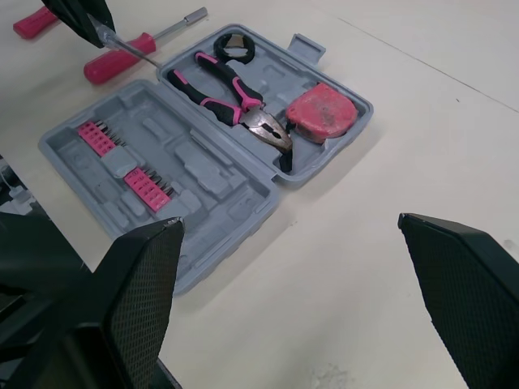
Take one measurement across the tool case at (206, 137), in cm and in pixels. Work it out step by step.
Actual span ~ 27.3 cm
Endpoints: (102, 225), (317, 44)
Apparent span = sqrt((317 - 102)**2 + (225 - 44)**2) = 281 px
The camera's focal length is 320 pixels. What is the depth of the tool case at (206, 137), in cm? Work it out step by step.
Distance from the camera = focal length * actual span / apparent span = 320 * 27.3 / 281 = 31.1 cm
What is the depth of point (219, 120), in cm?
31.3
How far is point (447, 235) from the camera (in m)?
0.076
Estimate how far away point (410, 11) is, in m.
0.433
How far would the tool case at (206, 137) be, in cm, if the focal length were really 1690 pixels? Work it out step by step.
Distance from the camera = focal length * actual span / apparent span = 1690 * 27.3 / 281 = 164.2 cm
